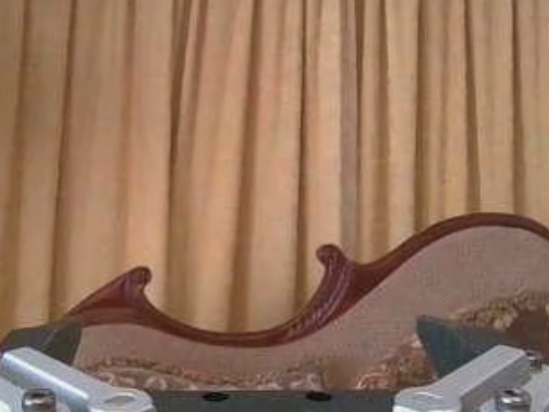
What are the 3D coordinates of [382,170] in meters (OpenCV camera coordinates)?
(0.404, -0.140, 2.731)

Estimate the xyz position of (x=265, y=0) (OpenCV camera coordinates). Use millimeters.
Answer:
(-36, -774, 2641)

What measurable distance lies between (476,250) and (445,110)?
0.802 meters

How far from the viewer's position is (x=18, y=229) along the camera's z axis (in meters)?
2.475

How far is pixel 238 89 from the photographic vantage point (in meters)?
2.604

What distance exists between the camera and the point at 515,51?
9.301 ft

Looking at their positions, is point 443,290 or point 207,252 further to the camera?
point 207,252

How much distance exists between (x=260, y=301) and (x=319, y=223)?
356 mm

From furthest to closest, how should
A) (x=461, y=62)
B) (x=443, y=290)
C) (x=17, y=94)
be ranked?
(x=461, y=62)
(x=17, y=94)
(x=443, y=290)

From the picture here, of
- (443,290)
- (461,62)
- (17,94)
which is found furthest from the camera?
(461,62)

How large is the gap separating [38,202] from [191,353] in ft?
2.914

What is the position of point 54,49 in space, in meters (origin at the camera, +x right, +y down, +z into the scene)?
(-0.798, -0.569, 2.492)

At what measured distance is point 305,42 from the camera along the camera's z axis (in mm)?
2659

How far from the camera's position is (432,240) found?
2.177 metres

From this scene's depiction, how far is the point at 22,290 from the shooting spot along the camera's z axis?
2474 mm

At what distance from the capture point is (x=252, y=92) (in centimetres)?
263.6

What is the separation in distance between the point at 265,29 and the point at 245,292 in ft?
3.218

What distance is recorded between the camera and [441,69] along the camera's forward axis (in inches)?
109.77

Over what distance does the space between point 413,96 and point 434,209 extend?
0.438m

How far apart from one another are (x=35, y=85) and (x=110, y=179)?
433 millimetres

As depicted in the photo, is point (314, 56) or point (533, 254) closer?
point (533, 254)

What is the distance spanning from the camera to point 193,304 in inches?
102.00
